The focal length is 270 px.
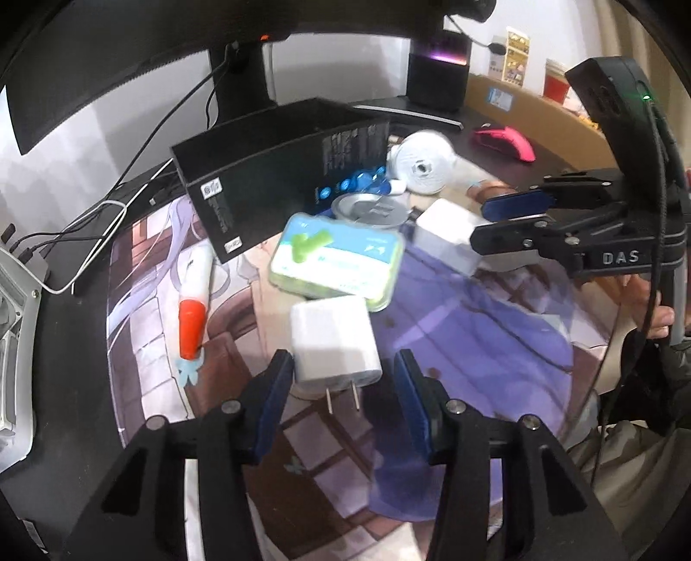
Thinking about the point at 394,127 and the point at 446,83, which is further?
the point at 446,83

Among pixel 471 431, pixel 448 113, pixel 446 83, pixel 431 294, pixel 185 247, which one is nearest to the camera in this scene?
pixel 471 431

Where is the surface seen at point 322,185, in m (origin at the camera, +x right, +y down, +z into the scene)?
(-0.017, -0.082, 0.205)

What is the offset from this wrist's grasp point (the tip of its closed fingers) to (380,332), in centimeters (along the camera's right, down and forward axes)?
(2.2, -0.7, 2.6)

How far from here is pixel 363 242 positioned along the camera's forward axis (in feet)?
0.533

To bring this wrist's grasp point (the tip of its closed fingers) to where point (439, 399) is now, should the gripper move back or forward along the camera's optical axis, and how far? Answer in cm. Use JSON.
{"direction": "back", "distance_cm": 5.1}

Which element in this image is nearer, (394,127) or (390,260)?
(390,260)

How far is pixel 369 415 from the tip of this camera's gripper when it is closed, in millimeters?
36

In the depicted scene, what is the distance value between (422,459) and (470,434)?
2.69 inches

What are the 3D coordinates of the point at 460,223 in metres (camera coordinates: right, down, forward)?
(0.087, -0.048, 0.181)

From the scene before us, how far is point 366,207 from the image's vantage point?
195mm

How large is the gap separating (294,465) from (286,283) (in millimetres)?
108

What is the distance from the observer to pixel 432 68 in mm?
384

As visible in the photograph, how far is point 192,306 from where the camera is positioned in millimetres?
148

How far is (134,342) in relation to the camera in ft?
0.490

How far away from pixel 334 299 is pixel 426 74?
0.556 meters

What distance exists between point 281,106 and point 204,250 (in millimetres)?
181

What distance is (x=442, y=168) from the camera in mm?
208

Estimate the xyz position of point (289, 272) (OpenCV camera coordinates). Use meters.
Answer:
(-0.033, -0.009, 0.161)

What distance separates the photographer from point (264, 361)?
5.75 inches

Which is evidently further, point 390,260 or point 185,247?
point 185,247

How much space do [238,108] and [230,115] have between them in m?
0.019

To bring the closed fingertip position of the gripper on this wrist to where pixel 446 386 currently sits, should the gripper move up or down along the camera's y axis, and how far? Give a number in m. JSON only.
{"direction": "down", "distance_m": 0.021}

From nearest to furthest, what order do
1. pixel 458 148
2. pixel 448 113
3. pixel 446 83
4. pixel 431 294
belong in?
pixel 431 294 → pixel 458 148 → pixel 446 83 → pixel 448 113

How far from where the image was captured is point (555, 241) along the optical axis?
10.1 cm

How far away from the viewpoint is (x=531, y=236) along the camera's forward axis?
0.383ft

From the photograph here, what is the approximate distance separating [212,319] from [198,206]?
7.6 centimetres
